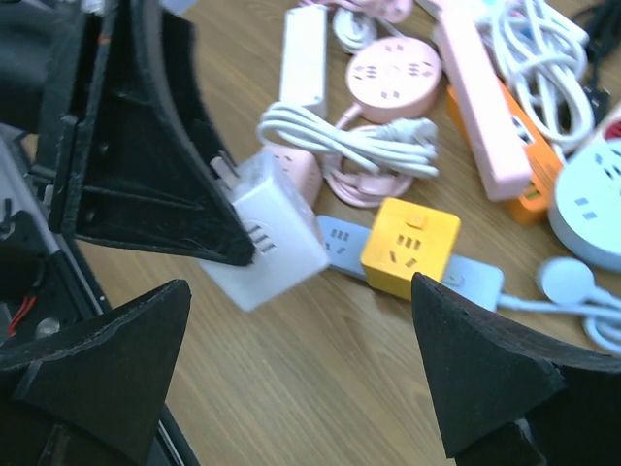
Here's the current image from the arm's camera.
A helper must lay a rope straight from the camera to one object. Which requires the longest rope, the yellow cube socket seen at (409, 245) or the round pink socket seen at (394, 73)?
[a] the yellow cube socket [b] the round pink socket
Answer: b
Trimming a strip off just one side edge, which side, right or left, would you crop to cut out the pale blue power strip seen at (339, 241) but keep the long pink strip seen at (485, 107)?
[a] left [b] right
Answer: a
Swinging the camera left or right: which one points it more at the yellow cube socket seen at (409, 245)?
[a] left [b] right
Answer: b
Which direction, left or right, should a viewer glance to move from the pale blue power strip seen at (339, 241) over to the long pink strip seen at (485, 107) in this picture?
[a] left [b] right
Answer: b
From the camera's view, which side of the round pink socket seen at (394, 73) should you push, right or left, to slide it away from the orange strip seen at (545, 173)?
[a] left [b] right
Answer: b
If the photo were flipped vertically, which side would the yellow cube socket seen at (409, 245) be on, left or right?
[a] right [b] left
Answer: a
